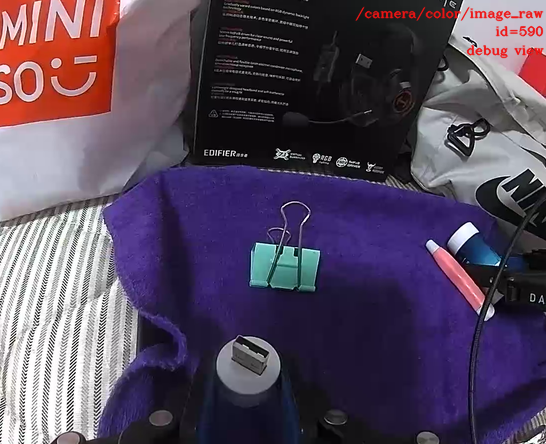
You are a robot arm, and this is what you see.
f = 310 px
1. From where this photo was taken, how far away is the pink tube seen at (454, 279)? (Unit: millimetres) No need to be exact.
Roughly 229 mm from the viewpoint.
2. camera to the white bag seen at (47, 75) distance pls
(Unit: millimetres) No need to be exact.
About 117 mm from the camera.
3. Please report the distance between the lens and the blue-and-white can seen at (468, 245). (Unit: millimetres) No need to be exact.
It's roughly 239 mm from the lens.
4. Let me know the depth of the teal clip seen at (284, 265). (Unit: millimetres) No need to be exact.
Depth: 184 mm.
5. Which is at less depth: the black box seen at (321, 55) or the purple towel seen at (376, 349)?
Pretty sure it's the purple towel.
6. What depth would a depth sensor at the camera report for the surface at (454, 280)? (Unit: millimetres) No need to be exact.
The camera is 229 mm from the surface at (454, 280).
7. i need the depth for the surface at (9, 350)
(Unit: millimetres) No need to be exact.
I'd say 118 mm.
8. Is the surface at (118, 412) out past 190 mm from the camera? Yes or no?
No
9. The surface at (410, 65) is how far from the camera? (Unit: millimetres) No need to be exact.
It's roughly 235 mm from the lens.
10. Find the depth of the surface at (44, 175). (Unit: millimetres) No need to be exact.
162 mm from the camera.
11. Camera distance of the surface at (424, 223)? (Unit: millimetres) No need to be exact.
I'd estimate 265 mm.
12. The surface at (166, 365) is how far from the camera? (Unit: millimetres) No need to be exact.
Maybe 105 mm.
